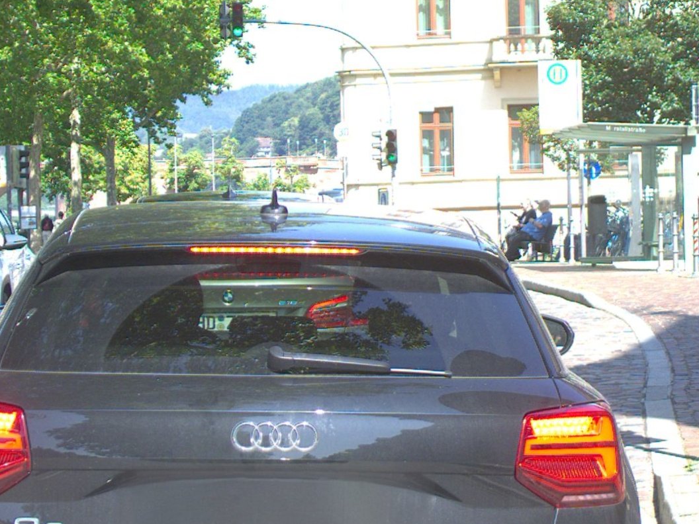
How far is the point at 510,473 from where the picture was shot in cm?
492

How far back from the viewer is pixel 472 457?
16.5 ft

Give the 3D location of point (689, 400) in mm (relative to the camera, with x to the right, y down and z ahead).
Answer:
(2328, 944, 15586)

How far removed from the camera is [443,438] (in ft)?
16.0

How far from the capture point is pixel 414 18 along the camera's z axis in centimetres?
6902

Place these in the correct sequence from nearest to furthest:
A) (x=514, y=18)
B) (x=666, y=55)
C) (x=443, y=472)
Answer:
(x=443, y=472), (x=666, y=55), (x=514, y=18)

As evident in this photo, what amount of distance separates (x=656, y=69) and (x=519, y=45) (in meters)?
25.4

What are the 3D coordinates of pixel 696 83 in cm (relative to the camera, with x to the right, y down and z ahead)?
(661, -338, 4345)

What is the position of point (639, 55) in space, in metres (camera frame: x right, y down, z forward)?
(5.43, -3.85, 42.62)

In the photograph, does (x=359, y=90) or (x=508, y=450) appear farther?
(x=359, y=90)

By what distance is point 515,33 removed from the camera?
6864 cm

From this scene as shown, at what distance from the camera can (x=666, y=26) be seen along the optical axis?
4315 cm

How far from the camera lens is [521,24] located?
225ft

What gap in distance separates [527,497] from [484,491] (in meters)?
0.09

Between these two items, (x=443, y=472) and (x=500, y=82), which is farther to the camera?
(x=500, y=82)

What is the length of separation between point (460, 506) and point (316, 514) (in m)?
0.34

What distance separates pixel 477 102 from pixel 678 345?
158ft

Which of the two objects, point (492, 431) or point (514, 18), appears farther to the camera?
point (514, 18)

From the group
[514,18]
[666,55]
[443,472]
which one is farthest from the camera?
[514,18]

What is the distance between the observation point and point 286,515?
4957mm

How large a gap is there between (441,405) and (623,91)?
127 ft

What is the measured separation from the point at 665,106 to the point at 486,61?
2527cm

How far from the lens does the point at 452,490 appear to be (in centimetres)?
495
